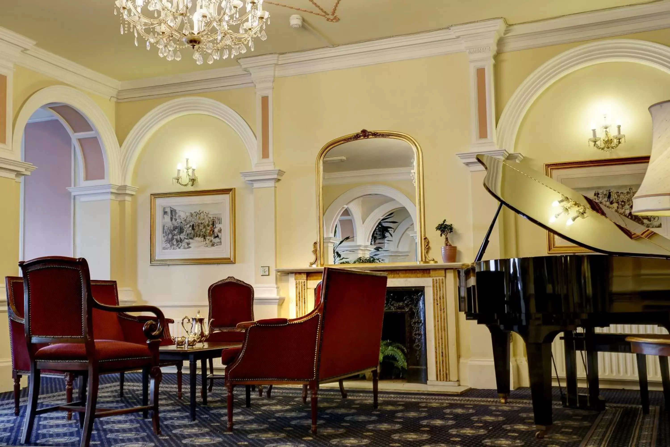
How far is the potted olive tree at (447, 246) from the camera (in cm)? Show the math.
Opposite edges: (443, 219), (450, 262)
True size ≈ 39.6 cm
Size in the image = √((450 − 443)² + (262 − 219)²) = 44 px
Focal length ≈ 660 px
Depth = focal length × true size ÷ size in the image = 660 × 39.6 ÷ 44 = 594.0 cm
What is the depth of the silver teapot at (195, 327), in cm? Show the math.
Opposite edges: (197, 310), (197, 343)
True size ≈ 23.7 cm
Size in the image = 343 − 310 = 33 px
Depth = focal length × true size ÷ size in the image = 660 × 23.7 ÷ 33 = 474.0 cm
